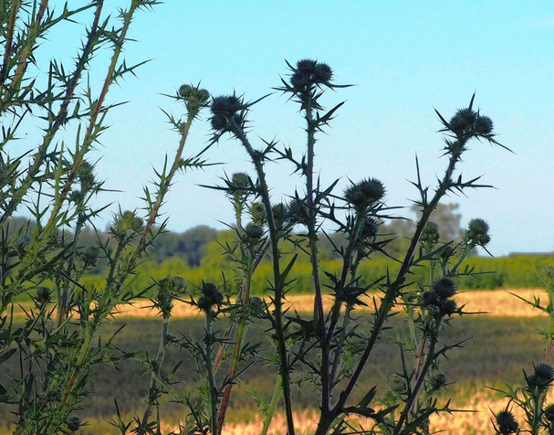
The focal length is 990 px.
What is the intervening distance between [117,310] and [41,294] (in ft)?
0.75

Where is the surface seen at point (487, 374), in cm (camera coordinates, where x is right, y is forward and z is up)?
(439, 2207, -328)

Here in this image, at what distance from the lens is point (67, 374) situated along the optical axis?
96.5 inches

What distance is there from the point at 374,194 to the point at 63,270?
1.00m

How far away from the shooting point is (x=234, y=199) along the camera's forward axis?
2794 millimetres

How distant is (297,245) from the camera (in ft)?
6.08

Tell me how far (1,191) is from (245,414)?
15.4m

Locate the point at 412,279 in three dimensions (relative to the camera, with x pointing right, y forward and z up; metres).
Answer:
(0.42, 3.19, -0.19)

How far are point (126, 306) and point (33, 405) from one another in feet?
1.99

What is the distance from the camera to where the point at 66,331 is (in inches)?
101

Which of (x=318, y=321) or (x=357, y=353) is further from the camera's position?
(x=357, y=353)

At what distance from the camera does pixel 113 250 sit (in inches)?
114

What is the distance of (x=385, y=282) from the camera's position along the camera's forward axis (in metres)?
2.20

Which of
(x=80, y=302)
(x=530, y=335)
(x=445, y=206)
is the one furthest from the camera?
(x=530, y=335)

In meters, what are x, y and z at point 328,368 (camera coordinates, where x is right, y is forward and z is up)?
(0.09, 1.81, -0.27)

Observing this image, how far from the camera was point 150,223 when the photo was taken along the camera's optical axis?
3.01 m

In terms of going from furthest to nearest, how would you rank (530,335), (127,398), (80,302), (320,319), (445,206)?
(530,335), (127,398), (80,302), (445,206), (320,319)

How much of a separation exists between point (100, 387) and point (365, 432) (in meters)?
16.3

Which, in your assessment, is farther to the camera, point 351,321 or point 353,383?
point 351,321

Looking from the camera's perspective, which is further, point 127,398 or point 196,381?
point 127,398

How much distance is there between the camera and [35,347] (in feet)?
8.30

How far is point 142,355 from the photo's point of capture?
298 centimetres

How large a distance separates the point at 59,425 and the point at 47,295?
0.48 meters
